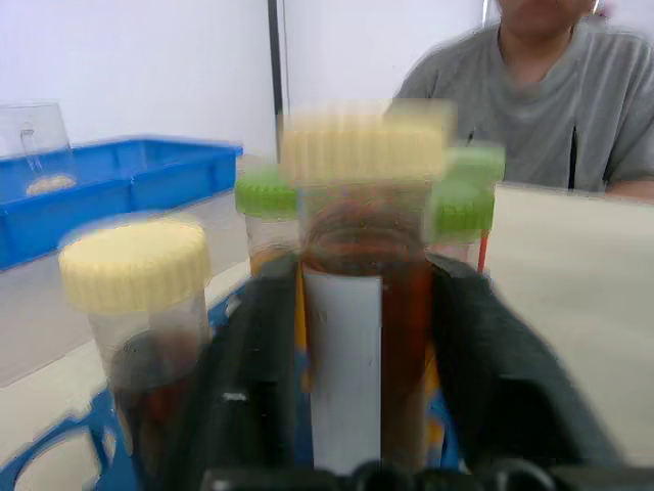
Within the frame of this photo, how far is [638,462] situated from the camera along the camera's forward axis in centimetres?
16.0

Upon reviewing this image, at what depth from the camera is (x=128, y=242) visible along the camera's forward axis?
9.4 cm

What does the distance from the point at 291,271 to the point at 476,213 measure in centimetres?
5.2

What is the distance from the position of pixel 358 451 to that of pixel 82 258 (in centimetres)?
7.5

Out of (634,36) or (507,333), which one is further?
(634,36)

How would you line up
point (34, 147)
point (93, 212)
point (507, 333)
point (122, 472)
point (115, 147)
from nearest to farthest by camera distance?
point (507, 333), point (122, 472), point (93, 212), point (34, 147), point (115, 147)

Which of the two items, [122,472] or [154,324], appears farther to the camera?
[122,472]

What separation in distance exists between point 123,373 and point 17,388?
0.540ft

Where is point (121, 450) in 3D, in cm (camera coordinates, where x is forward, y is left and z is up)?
(11.8, 6.1, -6.0)

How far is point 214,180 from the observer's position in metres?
0.522

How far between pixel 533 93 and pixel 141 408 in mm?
797

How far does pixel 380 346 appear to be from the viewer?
0.081 meters

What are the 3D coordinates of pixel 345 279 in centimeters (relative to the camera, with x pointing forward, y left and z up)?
(8.0, -0.4, -0.6)

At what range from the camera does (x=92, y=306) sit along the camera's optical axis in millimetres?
89

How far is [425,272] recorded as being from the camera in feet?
0.273

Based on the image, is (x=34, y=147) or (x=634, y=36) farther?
(x=634, y=36)

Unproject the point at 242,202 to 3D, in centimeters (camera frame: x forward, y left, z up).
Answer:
(15.1, 3.1, 1.7)

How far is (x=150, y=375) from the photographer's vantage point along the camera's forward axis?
0.325ft

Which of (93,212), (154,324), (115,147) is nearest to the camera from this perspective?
(154,324)

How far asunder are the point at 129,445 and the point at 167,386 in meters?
0.027

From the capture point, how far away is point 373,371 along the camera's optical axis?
0.272 feet

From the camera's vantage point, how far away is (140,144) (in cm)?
67.4

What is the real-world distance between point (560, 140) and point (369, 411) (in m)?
0.767
